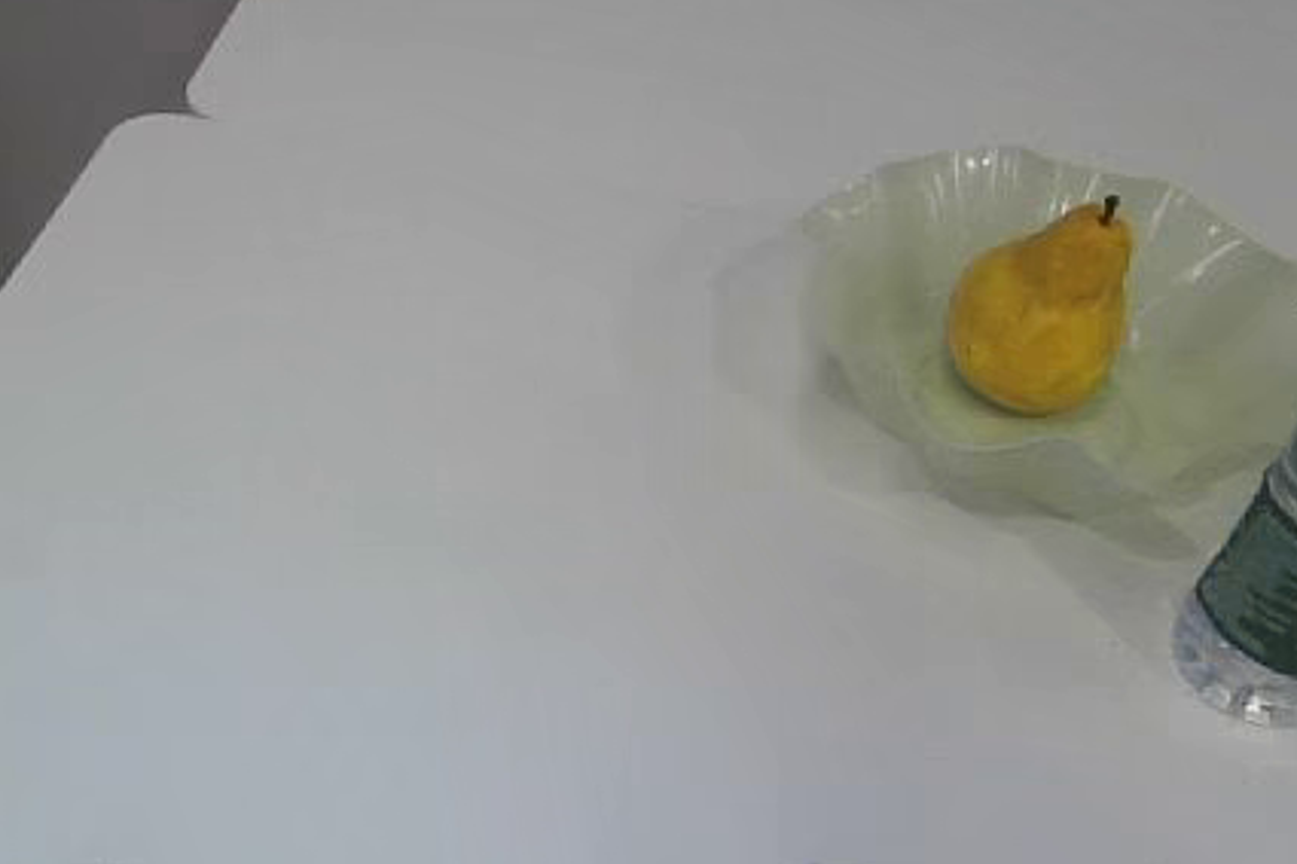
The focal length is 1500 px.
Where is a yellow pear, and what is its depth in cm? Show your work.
Pixel: (1042, 303)
Edges: (1018, 243), (1091, 394)
Span in pixels = sqrt((1091 - 1018)^2 + (394 - 243)^2) = 168 px
True span ≈ 6.7 cm
Distance = focal length * true span / span in pixels = 1500 * 6.7 / 168 = 59.8 cm
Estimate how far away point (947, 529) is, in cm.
57.6
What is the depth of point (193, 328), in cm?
62.7
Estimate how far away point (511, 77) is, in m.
0.788
